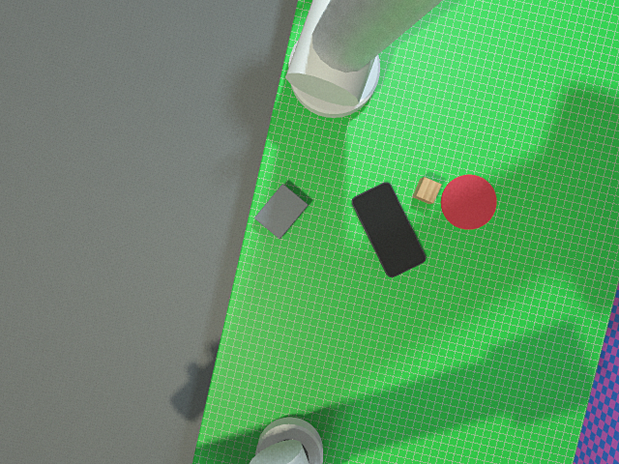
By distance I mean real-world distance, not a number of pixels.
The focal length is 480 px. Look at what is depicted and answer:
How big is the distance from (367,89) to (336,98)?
0.276ft

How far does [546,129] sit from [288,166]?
0.42 metres

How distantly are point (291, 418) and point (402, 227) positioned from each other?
361 millimetres

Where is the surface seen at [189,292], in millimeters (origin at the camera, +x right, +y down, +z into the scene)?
(-363, 182, 1450)

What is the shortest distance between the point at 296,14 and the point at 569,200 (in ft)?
1.76

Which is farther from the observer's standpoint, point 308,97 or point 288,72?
point 308,97

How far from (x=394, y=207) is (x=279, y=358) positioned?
31.1 centimetres

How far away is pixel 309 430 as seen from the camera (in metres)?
0.77

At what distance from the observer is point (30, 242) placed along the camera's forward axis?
1452 mm

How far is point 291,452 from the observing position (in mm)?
679

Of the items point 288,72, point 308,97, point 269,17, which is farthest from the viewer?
point 269,17

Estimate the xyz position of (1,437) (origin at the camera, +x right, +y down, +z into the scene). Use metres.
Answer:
(-0.941, 0.628, 1.470)

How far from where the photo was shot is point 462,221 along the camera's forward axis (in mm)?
781

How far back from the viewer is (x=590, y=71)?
2.545ft

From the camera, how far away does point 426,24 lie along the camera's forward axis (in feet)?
2.55

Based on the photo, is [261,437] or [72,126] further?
[72,126]

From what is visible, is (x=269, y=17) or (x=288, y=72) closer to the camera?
(x=288, y=72)

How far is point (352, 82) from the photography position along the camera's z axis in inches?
24.94

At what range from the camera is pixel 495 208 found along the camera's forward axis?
78.0 cm

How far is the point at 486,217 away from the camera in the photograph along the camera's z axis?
2.560 feet

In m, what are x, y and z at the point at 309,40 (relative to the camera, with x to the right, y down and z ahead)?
(0.001, -0.251, 0.629)

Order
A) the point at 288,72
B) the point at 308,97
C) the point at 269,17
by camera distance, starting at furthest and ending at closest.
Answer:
1. the point at 269,17
2. the point at 308,97
3. the point at 288,72

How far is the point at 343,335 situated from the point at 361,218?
0.20 m
